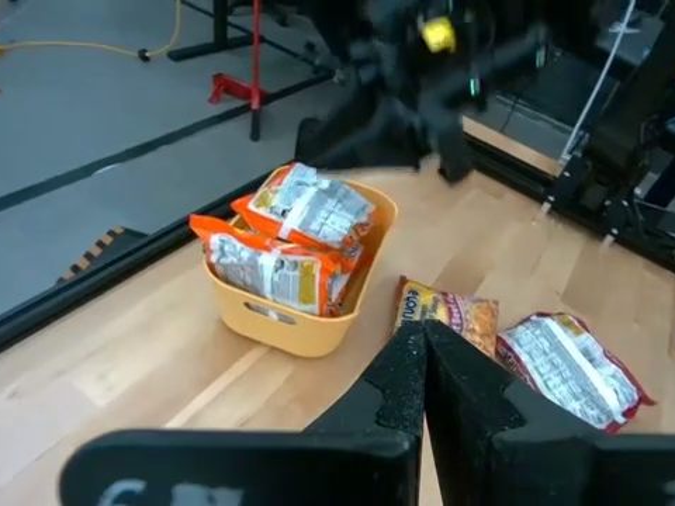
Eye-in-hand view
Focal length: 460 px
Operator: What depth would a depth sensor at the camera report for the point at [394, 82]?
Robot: Approximately 359 millimetres.
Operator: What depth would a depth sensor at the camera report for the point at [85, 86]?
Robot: Approximately 2259 millimetres.
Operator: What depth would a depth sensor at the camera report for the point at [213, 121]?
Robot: Approximately 2263 millimetres.
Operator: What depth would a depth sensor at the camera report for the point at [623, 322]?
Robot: Approximately 549 millimetres.
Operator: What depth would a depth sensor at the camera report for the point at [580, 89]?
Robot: Approximately 3060 millimetres.
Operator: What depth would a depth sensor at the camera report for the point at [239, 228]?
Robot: Approximately 415 millimetres.
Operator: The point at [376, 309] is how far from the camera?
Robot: Approximately 498 millimetres.
